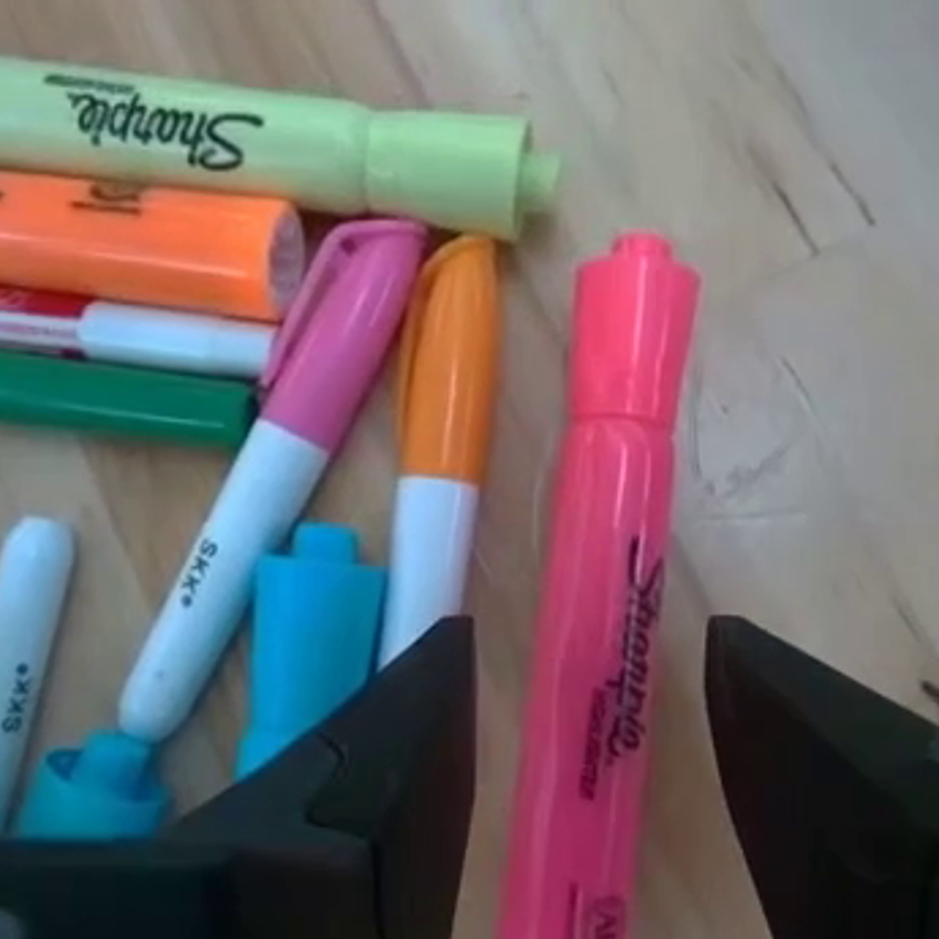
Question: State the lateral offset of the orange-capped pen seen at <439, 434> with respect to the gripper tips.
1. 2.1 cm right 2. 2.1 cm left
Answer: 2

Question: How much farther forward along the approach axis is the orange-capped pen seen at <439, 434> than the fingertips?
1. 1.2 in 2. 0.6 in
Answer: 1

